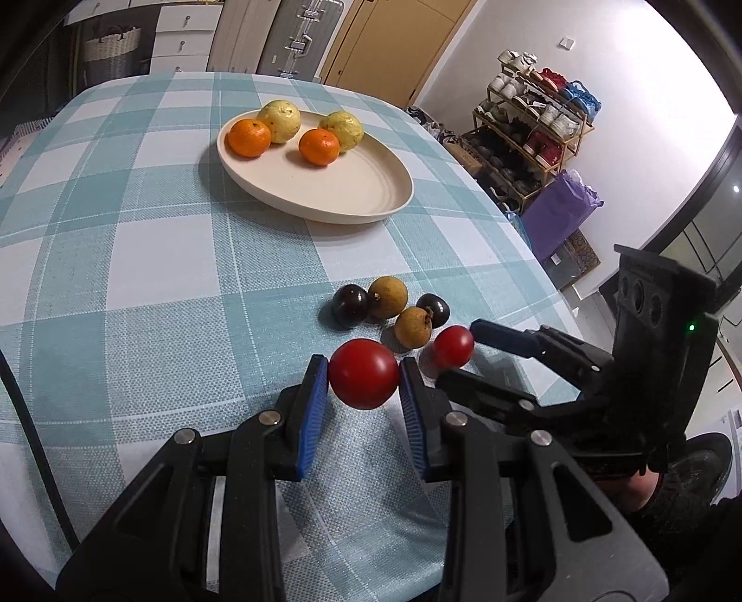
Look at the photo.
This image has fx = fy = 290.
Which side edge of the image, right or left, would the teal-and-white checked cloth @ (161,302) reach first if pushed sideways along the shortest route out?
left
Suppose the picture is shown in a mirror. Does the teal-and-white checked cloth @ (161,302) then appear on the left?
no
